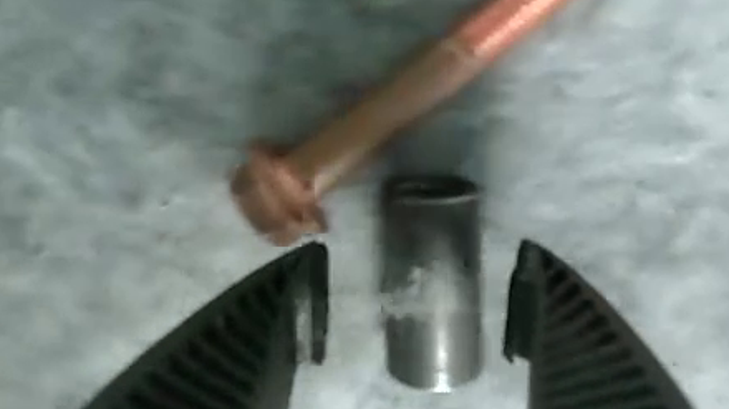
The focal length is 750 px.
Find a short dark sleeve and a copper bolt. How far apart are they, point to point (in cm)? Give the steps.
Short dark sleeve: at (433, 300), depth: about 12.5 cm
Copper bolt: at (418, 88), depth: about 12.3 cm
Difference across the image: about 3.5 cm
Depth difference = 12.5 - 12.3 = 0.2 cm
Straight-line distance = sqrt(difference across the image^2 + depth difference^2) = sqrt(3.5^2 + 0.2^2) = 3.5 cm
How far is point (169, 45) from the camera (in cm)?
13.1
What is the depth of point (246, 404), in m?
0.091
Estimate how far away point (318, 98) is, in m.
0.133
